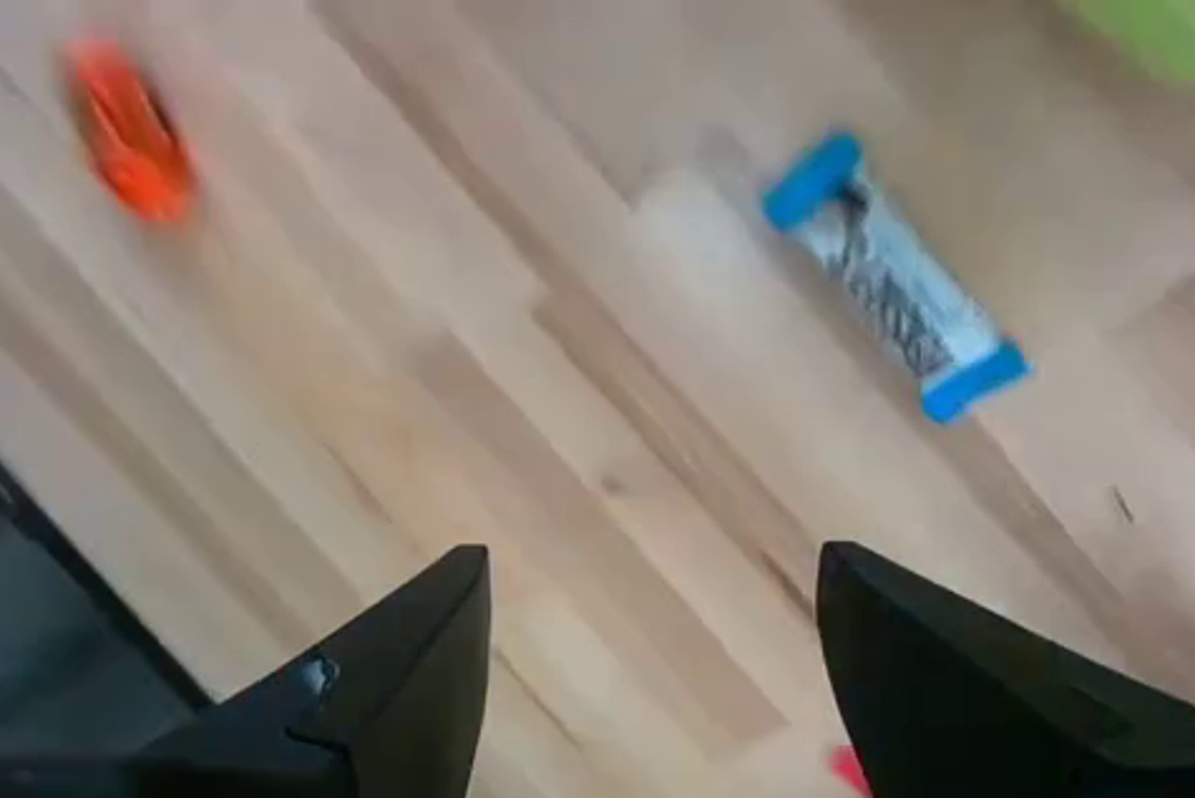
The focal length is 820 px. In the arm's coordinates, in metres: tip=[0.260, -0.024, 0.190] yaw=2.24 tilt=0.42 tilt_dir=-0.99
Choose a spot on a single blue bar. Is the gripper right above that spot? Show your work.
Single blue bar: at (896, 280)
Spot straight below the gripper: (857, 341)
Offset right in the image ≈ 0.010 m
Offset up in the image ≈ 0.021 m
Image right, in the arm's axes = (cos(yaw), sin(yaw)) = (cos(2.24), sin(2.24)) = (-0.620, 0.784)
Image up, in the arm's axes = (-sin(yaw), cos(yaw)) = (-0.784, -0.620)
Move = offset right × image right + offset up × image up = 0.010 × (-0.620, 0.784) + 0.021 × (-0.784, -0.620) = (-0.023, -0.005) m
New position = tip + move = (0.260, -0.024) + (-0.023, -0.005) = (0.237, -0.029) m
Distance to move = √((-0.023)² + (-0.005)²) = 0.024 m
Lined up (within 0.02 m)? 0.024 ≥ 0.02, so no
